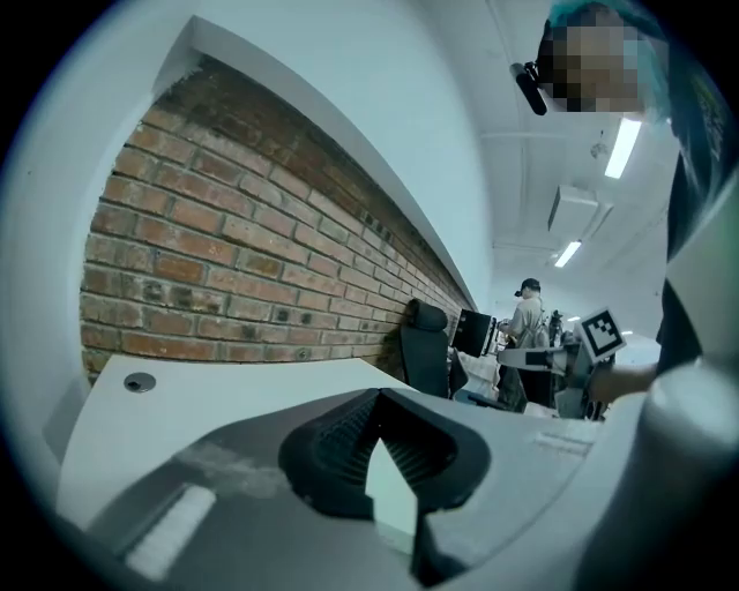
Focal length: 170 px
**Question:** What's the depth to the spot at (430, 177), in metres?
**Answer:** It's 0.639 m away.

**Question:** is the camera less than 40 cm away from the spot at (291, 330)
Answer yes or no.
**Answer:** no

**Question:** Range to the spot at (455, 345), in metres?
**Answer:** I'd say 1.822 m.

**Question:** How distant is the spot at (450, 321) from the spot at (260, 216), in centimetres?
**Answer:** That's roughly 198.9 cm.

